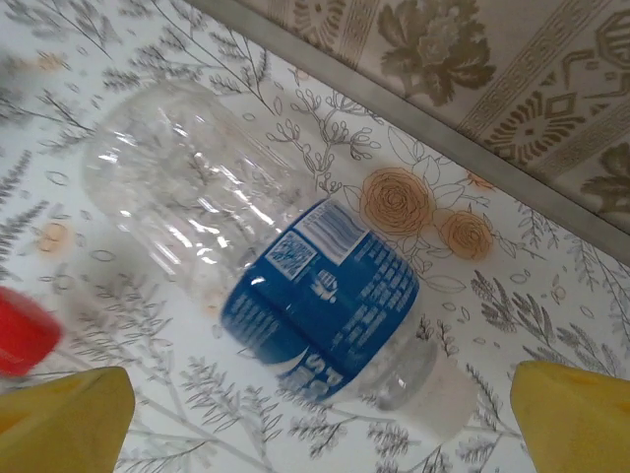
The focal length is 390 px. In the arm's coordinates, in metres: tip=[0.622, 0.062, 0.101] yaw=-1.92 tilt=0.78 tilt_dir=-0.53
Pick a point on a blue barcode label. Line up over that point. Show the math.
Blue barcode label: at (331, 229)
Where the gripper would land: (306, 379)
Error right in the image ≈ 0.007 m
Error up in the image ≈ 0.047 m
Image right, in the arm's axes = (cos(yaw), sin(yaw)) = (cos(-1.92), sin(-1.92)) = (-0.342, -0.940)
Image up, in the arm's axes = (-sin(yaw), cos(yaw)) = (0.940, -0.342)
Move = error right × image right + error up × image up = 0.007 × (-0.342, -0.940) + 0.047 × (0.940, -0.342) = (0.042, -0.023) m
Goal = tip + move = (0.622, 0.062) + (0.042, -0.023) = (0.664, 0.039) m
Distance to move = √(0.042² + (-0.023)²) = 0.048 m
Already lined up (within 0.02 m)? 0.048 ≥ 0.02, so no
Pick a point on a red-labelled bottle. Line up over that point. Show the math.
Red-labelled bottle: at (30, 330)
Where the gripper would land: (306, 379)
Error right in the image ≈ -0.089 m
Error up in the image ≈ 0.017 m
Image right, in the arm's axes = (cos(yaw), sin(yaw)) = (cos(-1.92), sin(-1.92)) = (-0.342, -0.940)
Image up, in the arm's axes = (-sin(yaw), cos(yaw)) = (0.940, -0.342)
Move = error right × image right + error up × image up = -0.089 × (-0.342, -0.940) + 0.017 × (0.940, -0.342) = (0.046, 0.078) m
Goal = tip + move = (0.622, 0.062) + (0.046, 0.078) = (0.668, 0.140) m
Distance to move = √(0.046² + 0.078²) = 0.091 m
Already lined up (within 0.02 m)? 0.091 ≥ 0.02, so no
